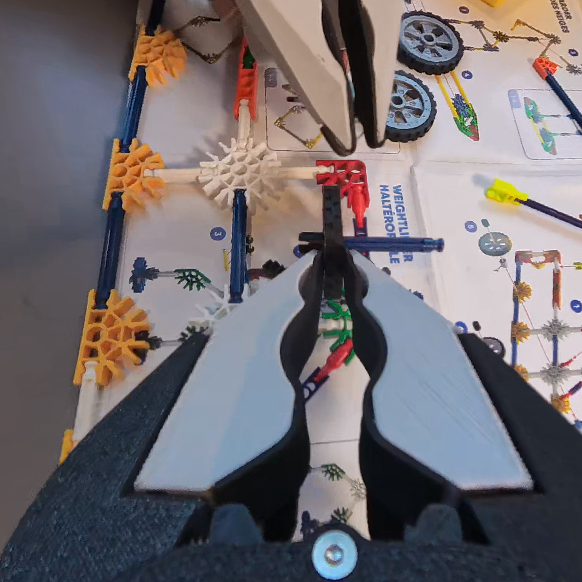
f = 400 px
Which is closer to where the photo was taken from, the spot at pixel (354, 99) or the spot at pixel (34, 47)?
spot at pixel (354, 99)
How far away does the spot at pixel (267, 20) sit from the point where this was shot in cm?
13.7
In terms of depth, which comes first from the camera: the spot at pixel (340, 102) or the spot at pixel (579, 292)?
spot at pixel (340, 102)
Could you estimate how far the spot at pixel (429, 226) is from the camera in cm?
19.4
